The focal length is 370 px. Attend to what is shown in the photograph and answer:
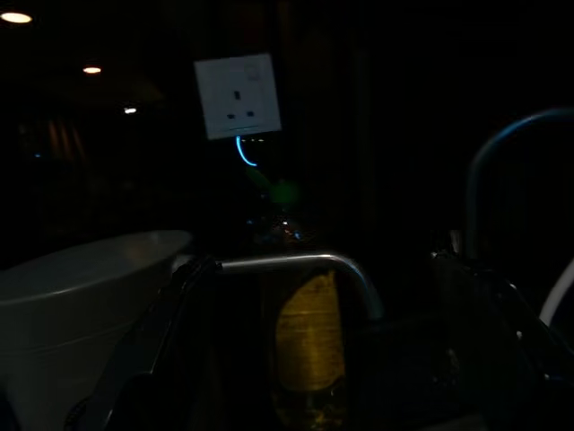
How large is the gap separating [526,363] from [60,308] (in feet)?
0.664

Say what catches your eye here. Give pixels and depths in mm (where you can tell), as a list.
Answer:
- white pot (72,295): 187 mm
- bent silver rod (296,263)

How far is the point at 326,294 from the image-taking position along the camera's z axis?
380mm

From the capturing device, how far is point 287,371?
39.2 cm

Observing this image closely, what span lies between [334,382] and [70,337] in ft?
0.952

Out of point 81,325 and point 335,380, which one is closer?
point 81,325

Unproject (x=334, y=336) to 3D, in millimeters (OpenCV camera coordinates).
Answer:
(45, 129, 389)

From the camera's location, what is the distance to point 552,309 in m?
0.361

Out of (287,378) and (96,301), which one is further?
(287,378)

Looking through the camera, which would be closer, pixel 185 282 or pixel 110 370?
pixel 110 370

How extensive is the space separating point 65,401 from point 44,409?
0.012 m

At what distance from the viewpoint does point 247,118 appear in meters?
0.391

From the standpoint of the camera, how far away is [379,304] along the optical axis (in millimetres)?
198

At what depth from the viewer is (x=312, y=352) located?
390mm

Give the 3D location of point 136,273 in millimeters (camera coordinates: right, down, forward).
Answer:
(-85, 32, 200)

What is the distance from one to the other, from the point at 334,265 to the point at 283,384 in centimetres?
24.9

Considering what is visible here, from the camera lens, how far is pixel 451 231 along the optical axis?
0.443m

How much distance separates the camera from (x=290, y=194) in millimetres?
349
